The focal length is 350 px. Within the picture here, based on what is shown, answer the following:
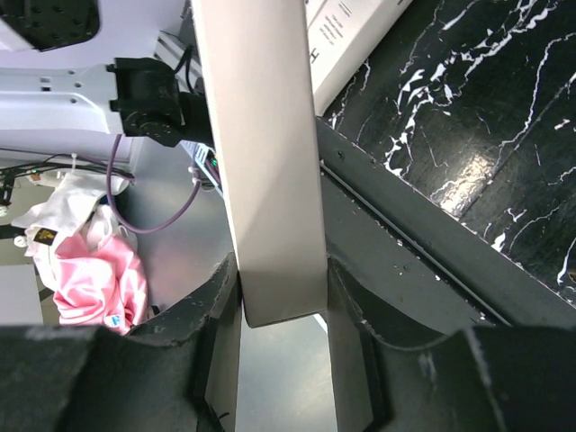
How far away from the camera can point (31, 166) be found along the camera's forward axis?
666 mm

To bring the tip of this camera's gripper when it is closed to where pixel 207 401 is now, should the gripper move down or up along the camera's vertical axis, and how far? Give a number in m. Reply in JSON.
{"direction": "down", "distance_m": 0.017}

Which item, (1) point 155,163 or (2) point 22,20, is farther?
(1) point 155,163

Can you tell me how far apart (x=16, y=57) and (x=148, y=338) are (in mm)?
714

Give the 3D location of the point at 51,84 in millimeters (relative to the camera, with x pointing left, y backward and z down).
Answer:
(244, -355, -138)

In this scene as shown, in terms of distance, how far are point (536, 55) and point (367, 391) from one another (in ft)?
0.880

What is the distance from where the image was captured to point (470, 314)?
265 mm

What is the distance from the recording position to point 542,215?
0.234m

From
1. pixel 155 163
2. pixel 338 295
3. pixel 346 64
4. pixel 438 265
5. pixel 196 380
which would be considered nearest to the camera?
pixel 196 380

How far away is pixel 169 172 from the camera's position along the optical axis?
63.3 centimetres

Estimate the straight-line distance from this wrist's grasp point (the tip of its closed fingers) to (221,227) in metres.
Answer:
0.372

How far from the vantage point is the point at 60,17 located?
246mm

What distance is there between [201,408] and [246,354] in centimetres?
42.1

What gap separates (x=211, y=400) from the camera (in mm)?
74

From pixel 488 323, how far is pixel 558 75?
0.575ft

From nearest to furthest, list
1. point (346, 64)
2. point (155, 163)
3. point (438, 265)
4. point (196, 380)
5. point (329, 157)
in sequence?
point (196, 380)
point (438, 265)
point (346, 64)
point (329, 157)
point (155, 163)

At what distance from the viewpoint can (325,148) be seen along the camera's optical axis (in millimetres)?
379

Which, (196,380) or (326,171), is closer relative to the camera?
(196,380)

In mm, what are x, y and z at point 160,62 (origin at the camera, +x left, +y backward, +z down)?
(152, -406, -183)

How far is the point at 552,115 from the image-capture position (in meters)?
0.230

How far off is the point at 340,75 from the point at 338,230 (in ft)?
0.491

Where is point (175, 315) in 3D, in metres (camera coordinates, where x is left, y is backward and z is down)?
(0.028, -0.084, 0.023)

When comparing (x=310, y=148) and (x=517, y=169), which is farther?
(x=517, y=169)

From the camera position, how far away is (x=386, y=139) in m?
0.319

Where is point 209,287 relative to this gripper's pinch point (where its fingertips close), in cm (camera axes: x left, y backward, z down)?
(2.3, 4.4, 0.1)

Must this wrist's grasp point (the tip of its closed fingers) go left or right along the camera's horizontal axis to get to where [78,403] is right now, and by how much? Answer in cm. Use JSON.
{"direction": "left", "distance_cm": 1.9}

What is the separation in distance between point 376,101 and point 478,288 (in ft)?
0.603
